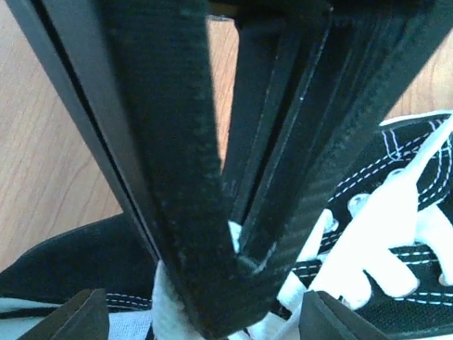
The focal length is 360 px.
- Tell me the end-effector-frame translation to the shoe @ [410, 256]. In cm, please. Tell me briefly.
- You'd move 6.5 cm to the right, 0.3 cm up and 2.1 cm forward.
